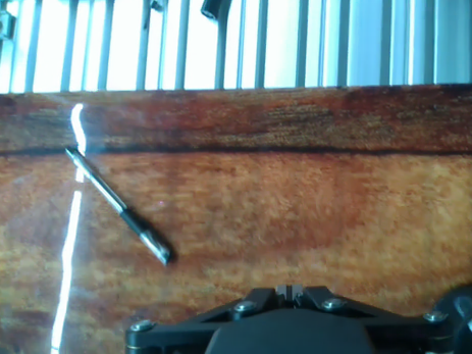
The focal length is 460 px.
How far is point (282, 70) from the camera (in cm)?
44.3
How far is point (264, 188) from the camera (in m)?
0.43
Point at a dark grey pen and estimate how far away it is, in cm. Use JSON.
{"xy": [139, 225], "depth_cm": 43.3}
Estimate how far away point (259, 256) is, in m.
0.42
